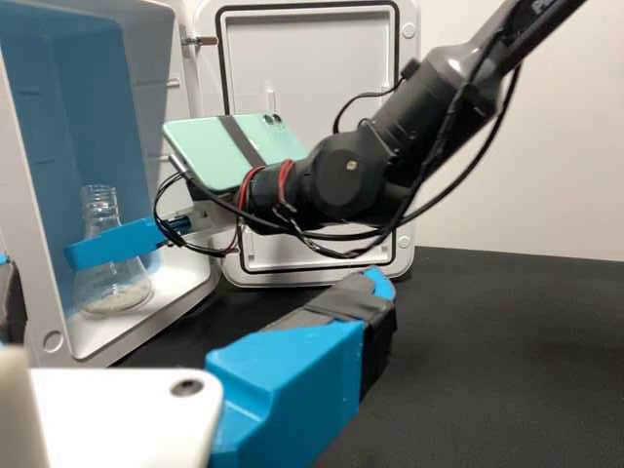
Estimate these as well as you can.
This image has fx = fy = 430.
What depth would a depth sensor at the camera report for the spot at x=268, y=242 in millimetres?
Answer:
588 mm.
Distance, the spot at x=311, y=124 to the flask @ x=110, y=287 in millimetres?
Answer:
300 mm.
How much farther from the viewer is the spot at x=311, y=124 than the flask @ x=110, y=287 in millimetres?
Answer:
74 mm.
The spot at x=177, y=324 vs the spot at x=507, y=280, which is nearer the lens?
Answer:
The spot at x=177, y=324.
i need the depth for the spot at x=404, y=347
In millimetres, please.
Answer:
452 mm.
